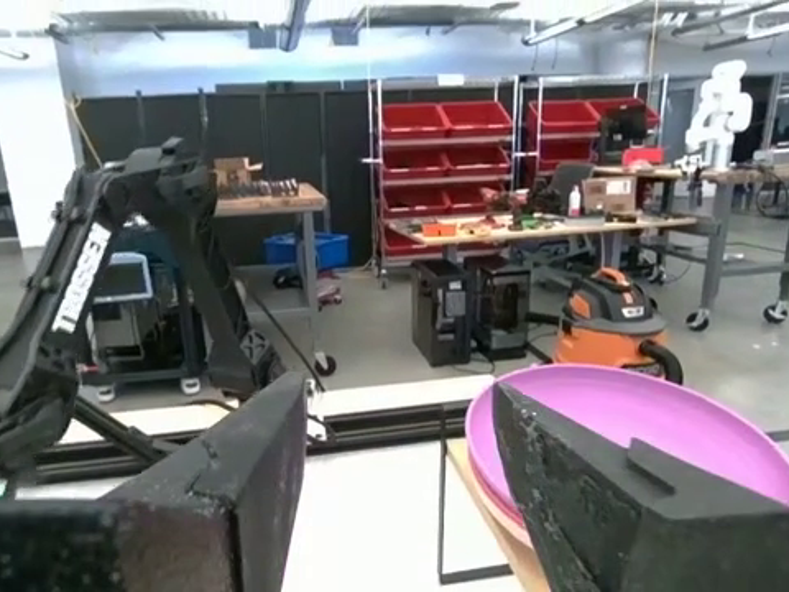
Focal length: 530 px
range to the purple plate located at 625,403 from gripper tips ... 39.6 centimetres
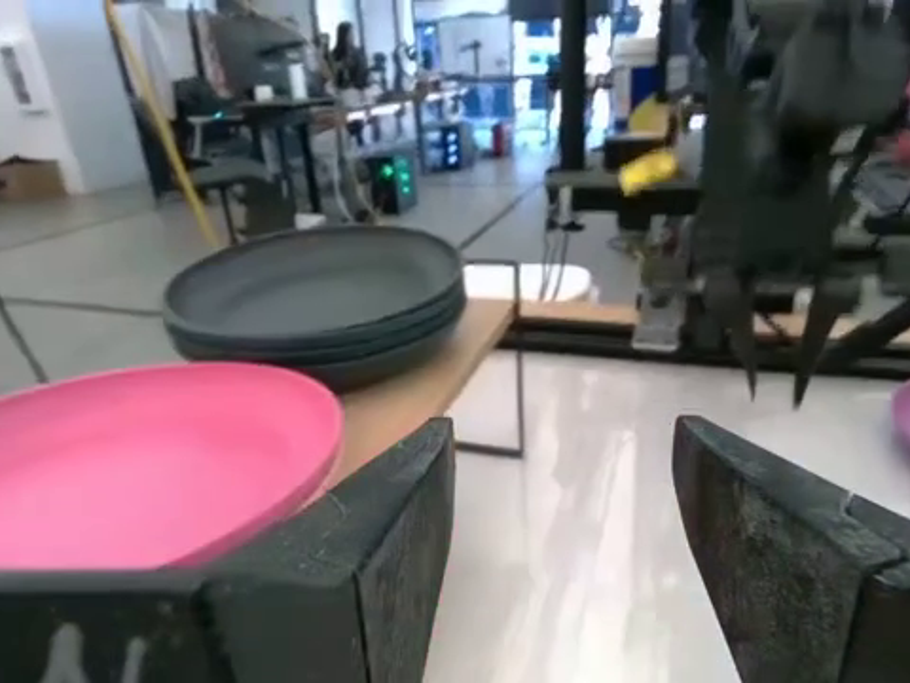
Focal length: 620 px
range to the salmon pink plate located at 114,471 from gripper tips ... 27.8 centimetres
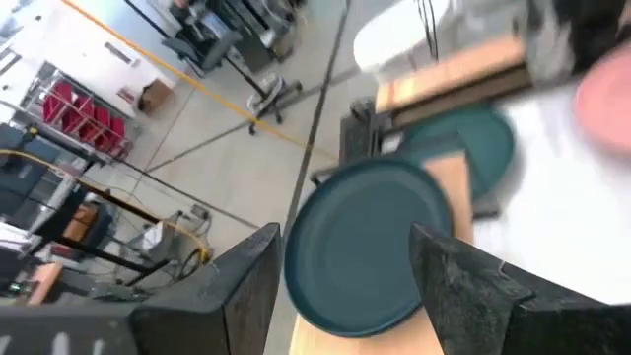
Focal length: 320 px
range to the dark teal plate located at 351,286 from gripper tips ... 20.9 centimetres
